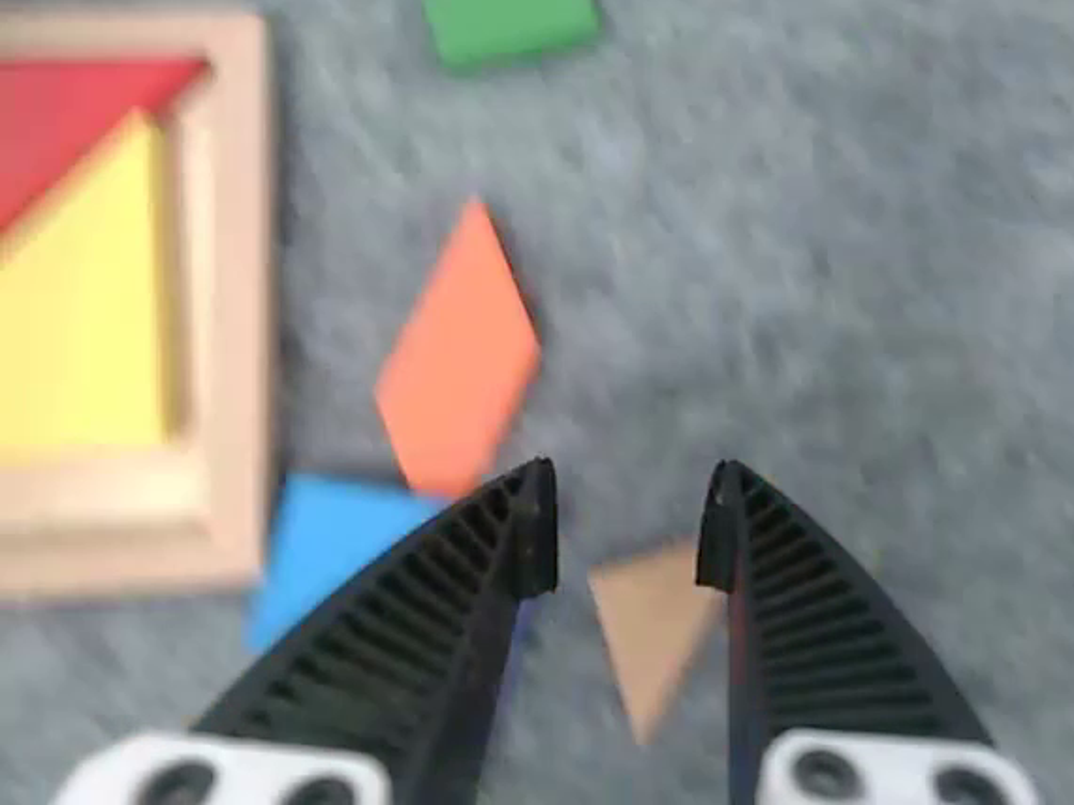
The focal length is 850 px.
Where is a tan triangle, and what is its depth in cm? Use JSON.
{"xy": [647, 632], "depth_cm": 17.0}
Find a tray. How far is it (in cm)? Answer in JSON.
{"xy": [234, 279], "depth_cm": 17.3}
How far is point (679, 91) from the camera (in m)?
0.197
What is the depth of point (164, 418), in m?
0.171
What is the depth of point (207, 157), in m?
0.184
